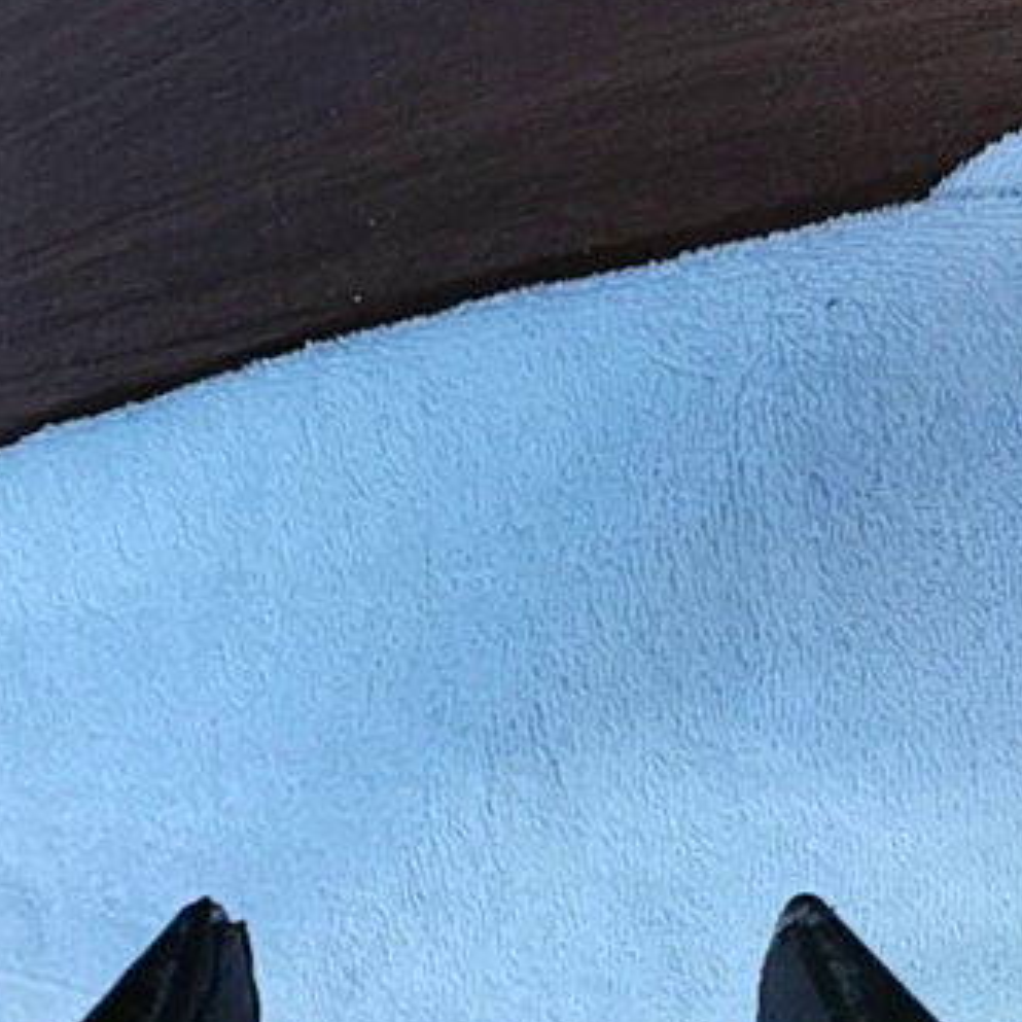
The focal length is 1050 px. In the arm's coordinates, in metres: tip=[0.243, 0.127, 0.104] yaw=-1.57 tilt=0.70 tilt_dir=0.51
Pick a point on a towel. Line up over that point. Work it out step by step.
Towel: pixel (507, 640)
Going straight down, the gripper lands at: (699, 786)
Offset right in the image ≈ -0.034 m
Offset up in the image ≈ 0.027 m
Image right, in the arm's axes = (cos(yaw), sin(yaw)) = (cos(-1.57), sin(-1.57)) = (0.001, -1.000)
Image up, in the arm's axes = (-sin(yaw), cos(yaw)) = (1.000, 0.001)
Move = offset right × image right + offset up × image up = -0.034 × (0.001, -1.000) + 0.027 × (1.000, 0.001) = (0.027, 0.034) m
Goal = tip + move = (0.243, 0.127) + (0.027, 0.034) = (0.270, 0.161) m
Distance to move = √(0.027² + 0.034²) = 0.043 m
Lined up before the move (within 0.02 m)? 0.043 ≥ 0.02, so no
